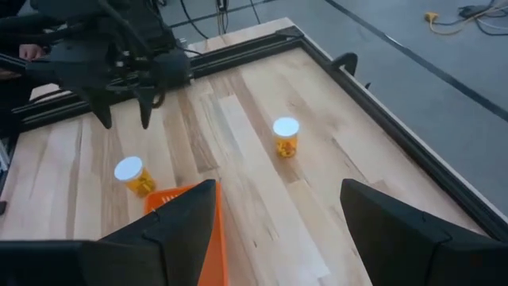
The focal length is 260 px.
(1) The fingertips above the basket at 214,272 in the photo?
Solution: yes
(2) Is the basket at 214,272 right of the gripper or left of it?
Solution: left
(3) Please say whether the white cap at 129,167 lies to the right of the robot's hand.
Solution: no
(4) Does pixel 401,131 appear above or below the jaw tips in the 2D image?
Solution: above
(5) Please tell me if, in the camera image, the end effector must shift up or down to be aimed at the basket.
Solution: down
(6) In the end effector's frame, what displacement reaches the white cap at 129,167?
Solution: 21.2 cm left / 12.4 cm down / 27.8 cm forward
